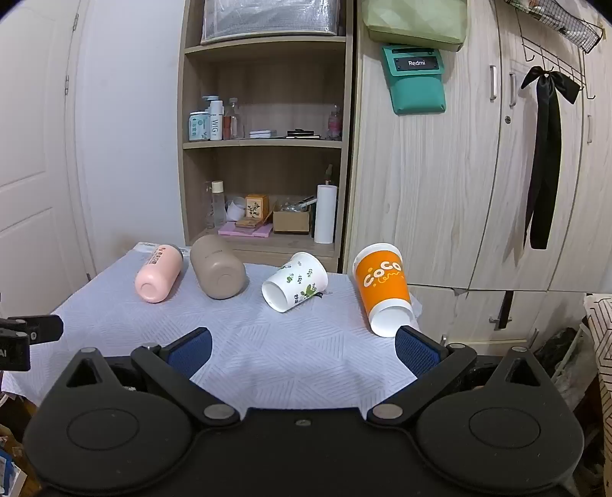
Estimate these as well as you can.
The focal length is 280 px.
In camera coordinates, the spot at (118, 108) has a depth of forty inches.
The z-distance from the camera to the white leaf-print paper cup at (294, 286) is sixteen inches.
The 3D distance between the pink cup at (158, 273) and the taupe cup at (217, 271) comes to four inches.
How much farther the spot at (165, 192) is than the pale blue-grey cloth at (267, 336) from the camera: thirty-two inches.
